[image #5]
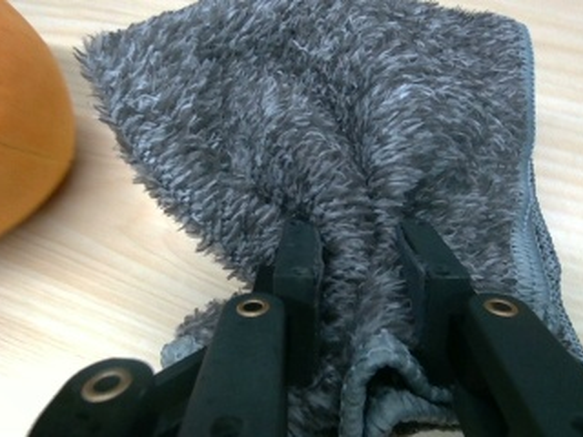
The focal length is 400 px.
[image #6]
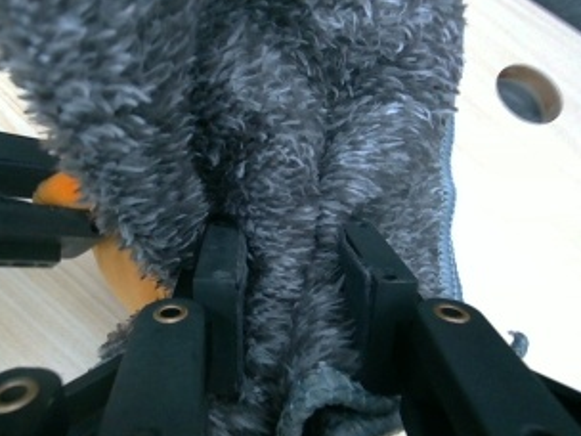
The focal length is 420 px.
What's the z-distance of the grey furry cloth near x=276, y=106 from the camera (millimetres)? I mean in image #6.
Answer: The grey furry cloth near x=276, y=106 sits about 89 mm away.
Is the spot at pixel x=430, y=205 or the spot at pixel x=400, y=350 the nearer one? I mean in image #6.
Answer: I'd say the spot at pixel x=400, y=350.
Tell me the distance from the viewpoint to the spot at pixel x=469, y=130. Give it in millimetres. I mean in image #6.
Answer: Somewhere near 292 mm.
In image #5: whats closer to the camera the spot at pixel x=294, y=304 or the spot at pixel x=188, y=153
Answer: Going with the spot at pixel x=294, y=304.
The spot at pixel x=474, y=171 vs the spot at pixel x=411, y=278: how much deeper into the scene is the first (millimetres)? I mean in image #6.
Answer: Estimated 205 mm.
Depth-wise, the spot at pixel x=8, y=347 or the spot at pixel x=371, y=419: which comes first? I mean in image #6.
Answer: The spot at pixel x=371, y=419 is nearer.
